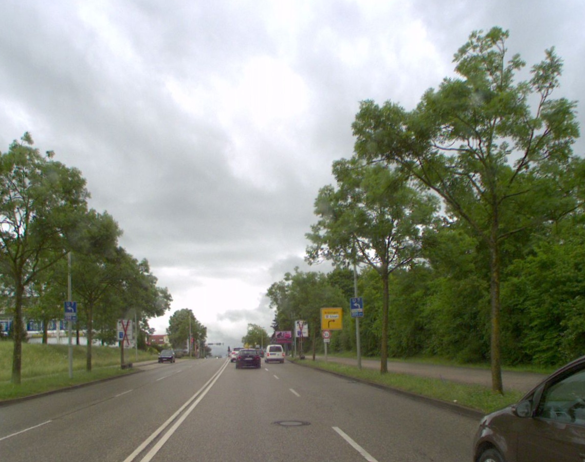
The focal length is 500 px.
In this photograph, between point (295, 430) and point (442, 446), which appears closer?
point (442, 446)

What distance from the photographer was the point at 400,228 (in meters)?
19.4

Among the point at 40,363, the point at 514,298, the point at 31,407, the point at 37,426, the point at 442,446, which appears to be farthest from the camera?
the point at 40,363

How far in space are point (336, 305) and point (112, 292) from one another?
17.0 m

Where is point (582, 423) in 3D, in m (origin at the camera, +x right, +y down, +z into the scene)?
(1.96, 1.29, 3.39)

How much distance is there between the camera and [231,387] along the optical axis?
17953mm

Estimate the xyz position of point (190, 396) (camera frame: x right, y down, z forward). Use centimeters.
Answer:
(-320, 505, 1470)

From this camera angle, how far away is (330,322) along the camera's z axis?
35106 millimetres

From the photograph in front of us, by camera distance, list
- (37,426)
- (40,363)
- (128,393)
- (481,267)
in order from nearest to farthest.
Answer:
(37,426) → (128,393) → (481,267) → (40,363)

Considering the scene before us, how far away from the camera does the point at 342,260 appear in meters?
20.8

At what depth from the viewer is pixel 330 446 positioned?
7211 millimetres

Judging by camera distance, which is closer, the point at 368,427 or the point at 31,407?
the point at 368,427

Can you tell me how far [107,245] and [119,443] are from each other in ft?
45.9

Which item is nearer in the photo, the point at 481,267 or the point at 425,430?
the point at 425,430

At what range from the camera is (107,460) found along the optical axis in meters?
6.10

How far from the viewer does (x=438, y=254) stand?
20666mm

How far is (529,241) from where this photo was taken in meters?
28.9

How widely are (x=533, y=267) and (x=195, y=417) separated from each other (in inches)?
764

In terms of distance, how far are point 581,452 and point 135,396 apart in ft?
47.5

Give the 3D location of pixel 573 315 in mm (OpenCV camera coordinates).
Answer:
(10974, 3405, 20595)

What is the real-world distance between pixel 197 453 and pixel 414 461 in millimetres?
2983

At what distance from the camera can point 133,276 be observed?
96.9 ft

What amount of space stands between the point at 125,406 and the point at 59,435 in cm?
448
